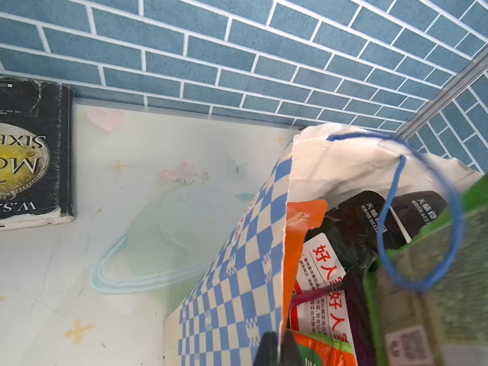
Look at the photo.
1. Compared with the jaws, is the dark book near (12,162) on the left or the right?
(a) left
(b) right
a
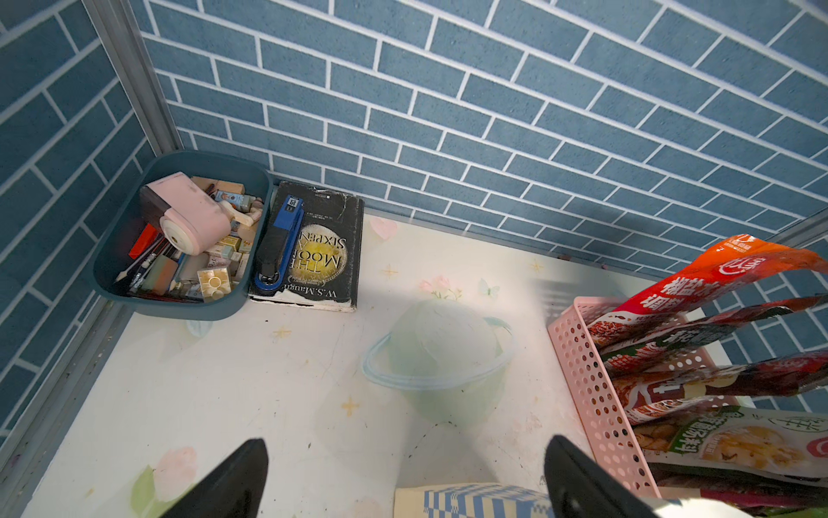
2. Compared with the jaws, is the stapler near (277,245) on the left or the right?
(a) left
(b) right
a
